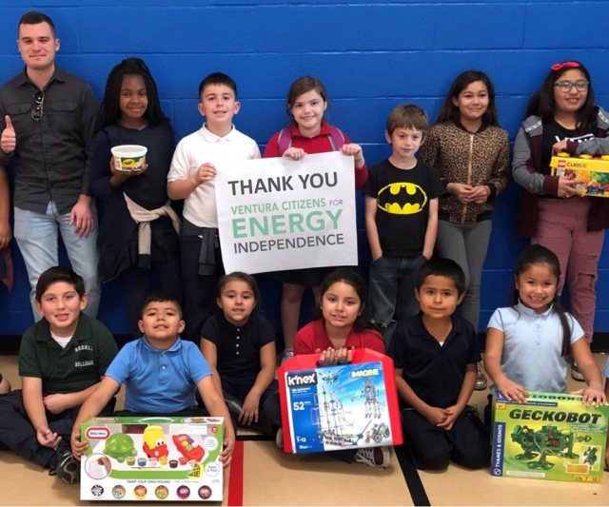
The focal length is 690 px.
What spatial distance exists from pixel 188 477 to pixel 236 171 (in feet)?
5.06

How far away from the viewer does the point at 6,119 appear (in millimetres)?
3484

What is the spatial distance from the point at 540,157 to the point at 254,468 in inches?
85.9

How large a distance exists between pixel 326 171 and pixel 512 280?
1364 mm

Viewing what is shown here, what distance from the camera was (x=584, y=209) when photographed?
3.70 meters

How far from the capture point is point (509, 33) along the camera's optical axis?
3697mm

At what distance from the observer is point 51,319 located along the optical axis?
3.01 metres

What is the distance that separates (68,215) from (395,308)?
71.8 inches

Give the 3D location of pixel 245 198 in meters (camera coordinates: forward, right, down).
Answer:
(3.50, -0.30, -0.28)

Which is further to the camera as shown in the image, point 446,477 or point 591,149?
point 591,149

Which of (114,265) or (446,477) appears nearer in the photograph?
(446,477)

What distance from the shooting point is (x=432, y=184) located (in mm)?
3525

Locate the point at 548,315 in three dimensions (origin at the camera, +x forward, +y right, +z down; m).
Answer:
(3.04, 1.07, 0.27)

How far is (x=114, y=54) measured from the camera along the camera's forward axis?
3695mm

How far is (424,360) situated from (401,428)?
331 millimetres

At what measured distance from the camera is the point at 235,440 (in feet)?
10.2

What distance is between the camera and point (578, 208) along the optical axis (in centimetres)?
369

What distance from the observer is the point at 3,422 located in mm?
2938

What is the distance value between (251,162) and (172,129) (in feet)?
1.80

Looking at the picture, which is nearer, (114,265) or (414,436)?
(414,436)

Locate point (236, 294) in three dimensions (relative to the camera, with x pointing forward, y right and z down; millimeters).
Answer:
(3238, -319, 192)
